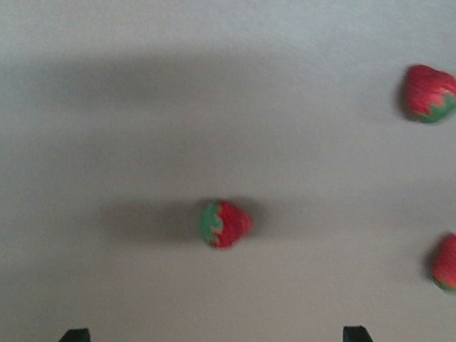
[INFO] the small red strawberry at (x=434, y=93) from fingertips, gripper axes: Right 12.4 cm, up 9.9 cm and forward 10.1 cm
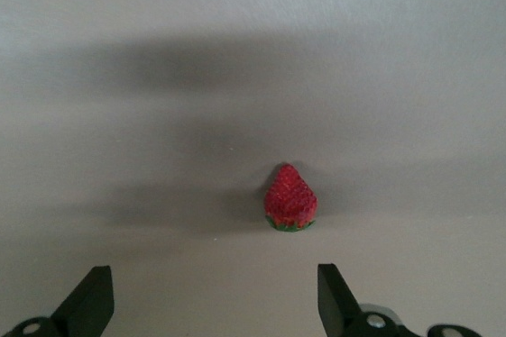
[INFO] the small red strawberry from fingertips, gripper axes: Right 4.2 cm, up 2.0 cm and forward 4.2 cm
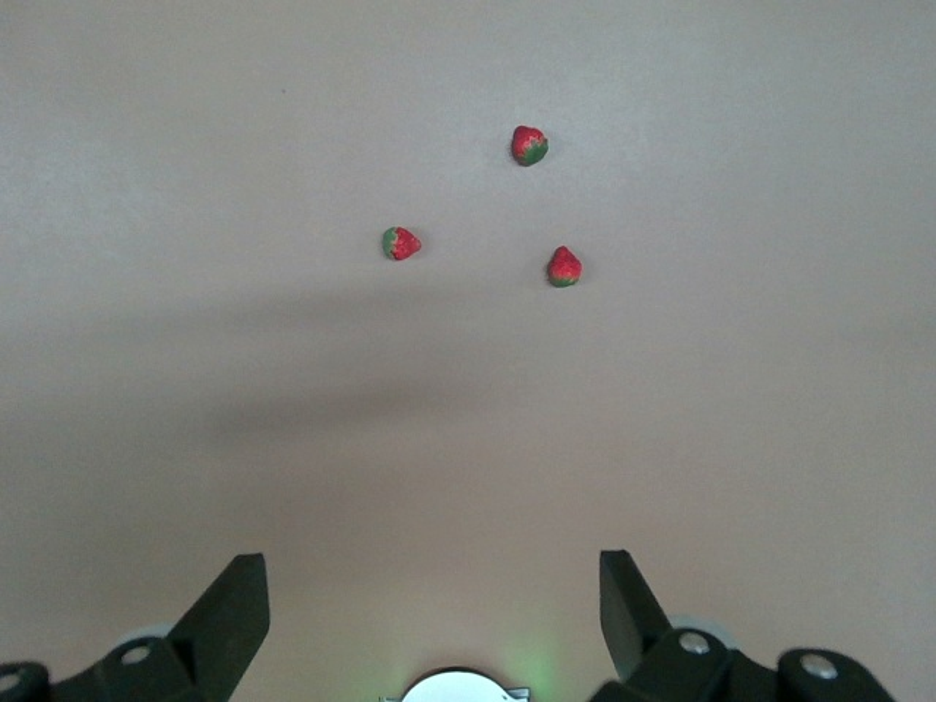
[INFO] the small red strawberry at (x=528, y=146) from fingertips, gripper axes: Right 6.7 cm, up 20.8 cm and forward 38.5 cm
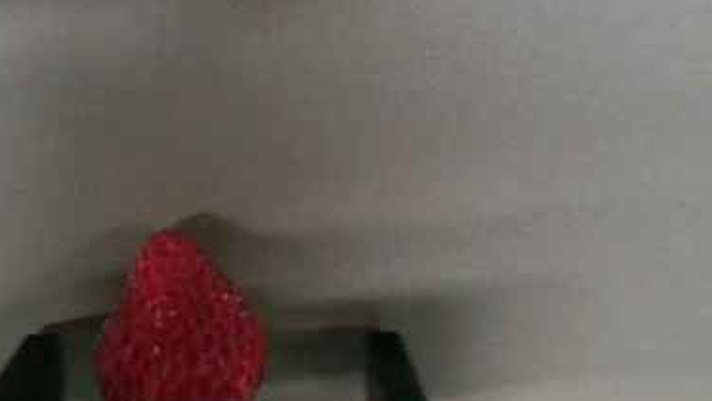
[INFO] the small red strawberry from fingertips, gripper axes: Left 0.3 cm, up 2.0 cm and back 3.3 cm
